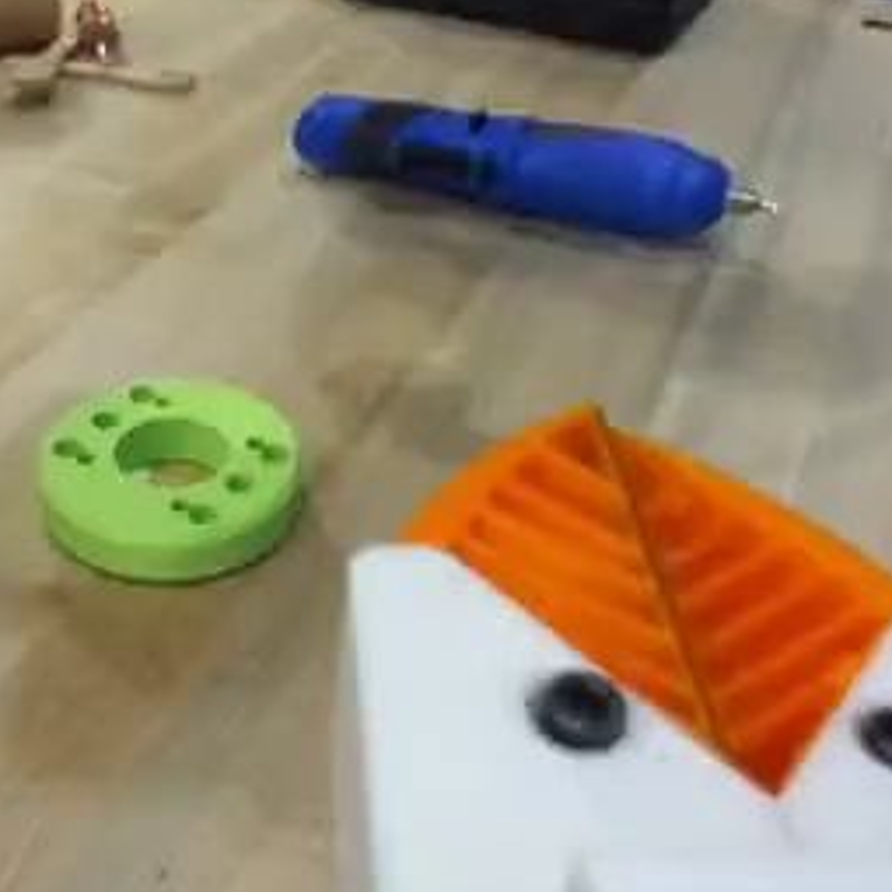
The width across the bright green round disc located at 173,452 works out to 8.3 centimetres.
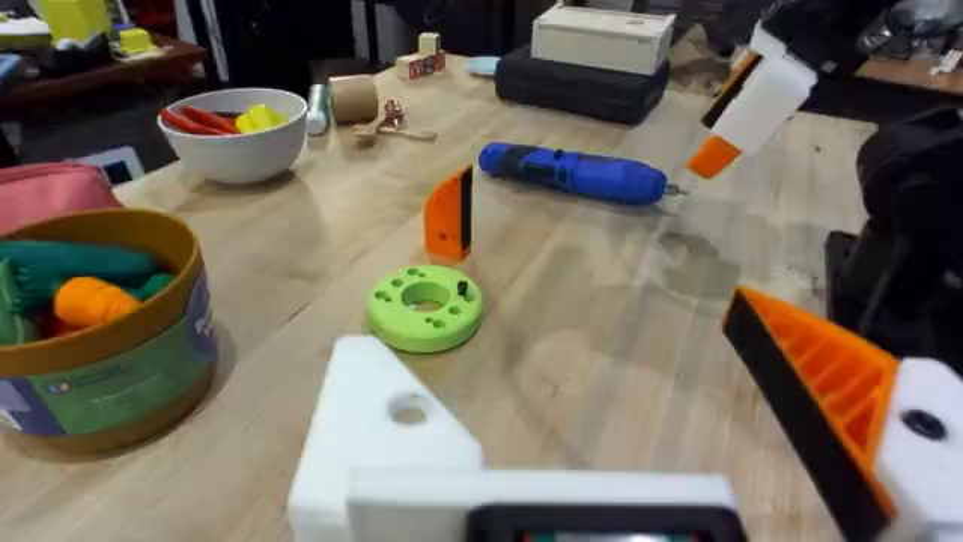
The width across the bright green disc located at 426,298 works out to 8.6 centimetres.
